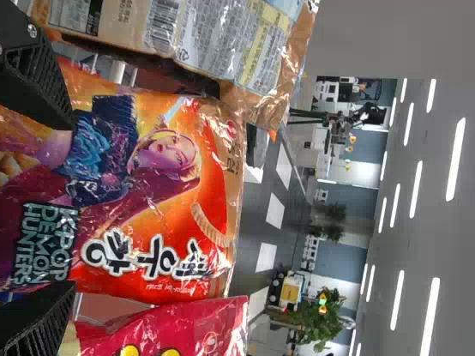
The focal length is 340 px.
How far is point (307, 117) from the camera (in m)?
2.189
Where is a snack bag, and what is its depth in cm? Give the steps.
Location: (122, 205)
Edges: (83, 290), (87, 73)
Span in the image = √((87 - 83)² + (290 - 73)²) = 217 px
Physical span ≈ 13.9 cm
Distance from the camera = focal length × physical span / span in the image = 340 × 13.9 / 217 = 21.8 cm
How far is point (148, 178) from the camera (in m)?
0.223
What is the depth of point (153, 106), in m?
0.226
